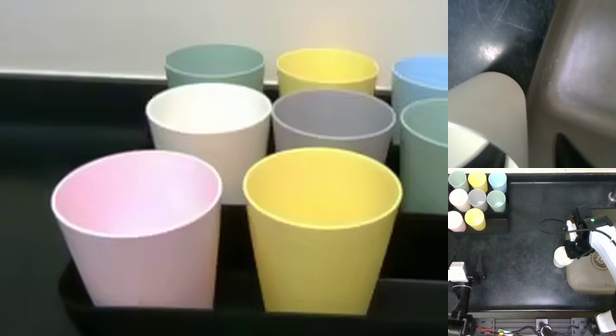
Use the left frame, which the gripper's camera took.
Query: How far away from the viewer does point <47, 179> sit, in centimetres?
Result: It's roughly 48.3 cm from the lens.
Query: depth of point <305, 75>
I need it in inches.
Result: Estimated at 18.6 in.
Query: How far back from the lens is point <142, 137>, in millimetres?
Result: It's about 545 mm away.
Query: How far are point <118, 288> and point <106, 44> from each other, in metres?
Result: I get 0.315 m.
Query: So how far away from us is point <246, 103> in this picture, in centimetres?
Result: 39.3 cm or so.
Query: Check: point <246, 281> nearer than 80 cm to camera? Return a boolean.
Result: True
